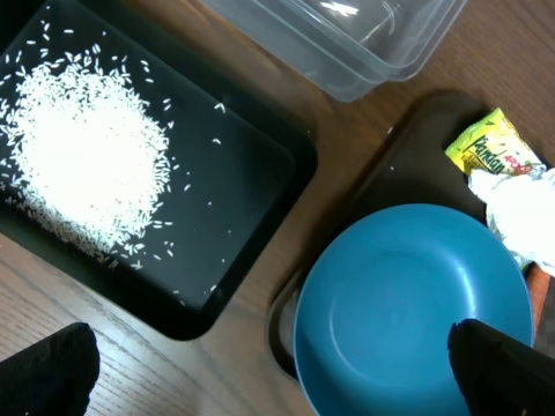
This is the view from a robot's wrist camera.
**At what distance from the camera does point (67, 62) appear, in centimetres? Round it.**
30

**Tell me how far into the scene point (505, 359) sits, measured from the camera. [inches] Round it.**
3

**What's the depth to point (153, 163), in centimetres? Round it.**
31

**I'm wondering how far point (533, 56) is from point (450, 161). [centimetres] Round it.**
15

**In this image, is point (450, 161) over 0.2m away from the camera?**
Yep

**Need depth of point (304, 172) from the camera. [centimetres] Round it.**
33

